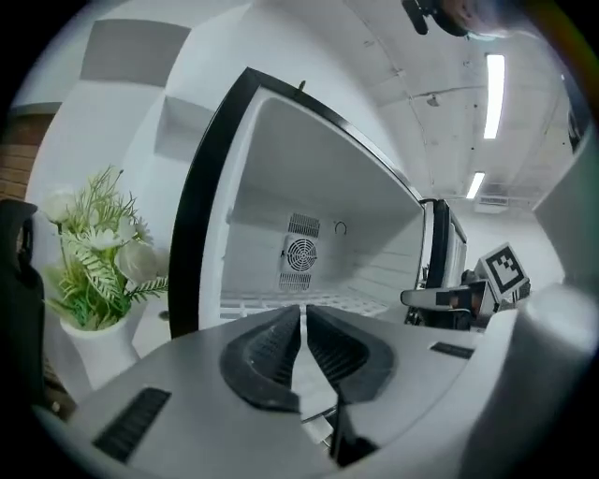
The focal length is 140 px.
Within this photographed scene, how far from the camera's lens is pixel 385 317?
0.915 ft

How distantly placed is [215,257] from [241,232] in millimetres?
198

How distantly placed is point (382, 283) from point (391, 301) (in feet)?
0.167

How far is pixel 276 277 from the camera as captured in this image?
0.309 metres

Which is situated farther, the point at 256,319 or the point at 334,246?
the point at 334,246

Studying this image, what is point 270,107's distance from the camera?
0.096 meters

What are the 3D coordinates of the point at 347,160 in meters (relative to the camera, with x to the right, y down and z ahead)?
(0.059, -0.097, 0.161)

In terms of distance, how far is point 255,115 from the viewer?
8.9cm

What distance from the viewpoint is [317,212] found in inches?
13.82

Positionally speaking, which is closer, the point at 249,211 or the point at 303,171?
the point at 303,171

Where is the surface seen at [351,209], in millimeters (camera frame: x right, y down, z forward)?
(121, -67, 323)

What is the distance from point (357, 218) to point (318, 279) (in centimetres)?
20.0

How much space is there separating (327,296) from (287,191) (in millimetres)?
282

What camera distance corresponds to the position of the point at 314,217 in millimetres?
347

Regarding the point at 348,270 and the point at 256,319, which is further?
the point at 348,270

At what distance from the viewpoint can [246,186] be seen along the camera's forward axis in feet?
0.864

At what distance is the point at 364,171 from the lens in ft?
0.580

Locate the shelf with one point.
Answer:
(272, 302)
